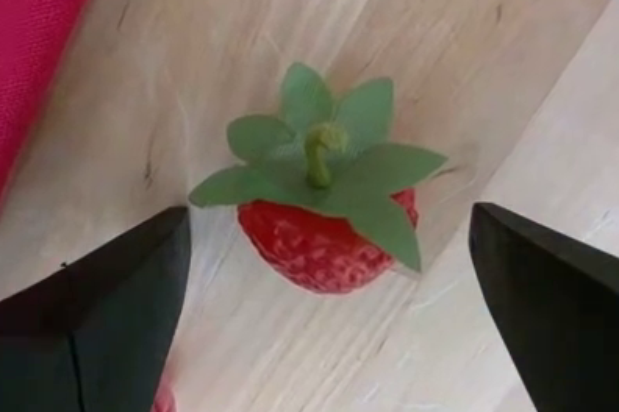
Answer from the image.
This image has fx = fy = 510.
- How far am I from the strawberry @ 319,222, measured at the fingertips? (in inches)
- It's 1 inch.
